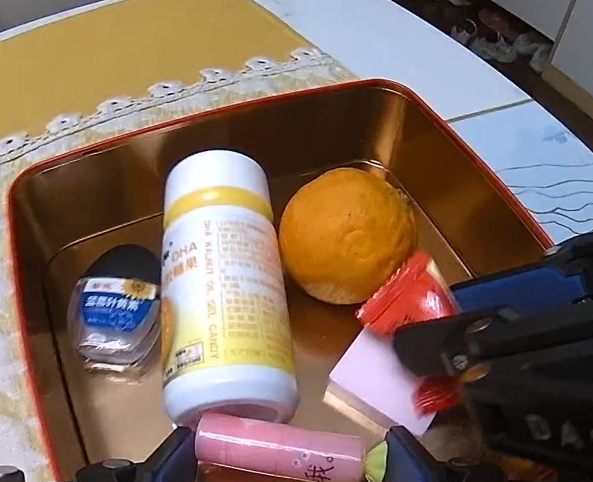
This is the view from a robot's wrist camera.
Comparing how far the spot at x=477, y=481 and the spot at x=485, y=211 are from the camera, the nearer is the spot at x=477, y=481.
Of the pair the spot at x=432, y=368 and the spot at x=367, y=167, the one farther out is the spot at x=367, y=167.
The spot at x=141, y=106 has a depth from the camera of 306 mm.
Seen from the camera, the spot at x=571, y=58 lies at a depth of 1714 mm.
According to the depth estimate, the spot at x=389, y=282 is 182 mm from the camera.
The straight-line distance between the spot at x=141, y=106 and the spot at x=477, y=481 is 288 mm.
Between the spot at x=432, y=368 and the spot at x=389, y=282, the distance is 41 mm.
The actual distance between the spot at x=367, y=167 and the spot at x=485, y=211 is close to 77 mm.
